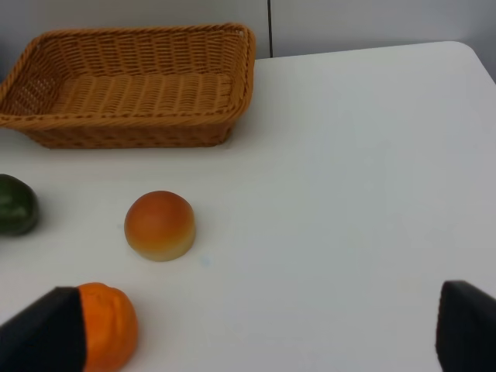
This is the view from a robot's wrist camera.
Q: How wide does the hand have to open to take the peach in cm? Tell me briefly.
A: Best guess: 6 centimetres.
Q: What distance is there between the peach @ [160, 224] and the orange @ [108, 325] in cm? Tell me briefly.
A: 10 centimetres or so.
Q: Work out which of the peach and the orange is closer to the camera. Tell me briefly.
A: the orange
